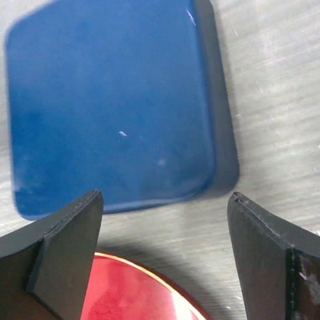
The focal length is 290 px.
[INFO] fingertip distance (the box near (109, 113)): 3.5 inches
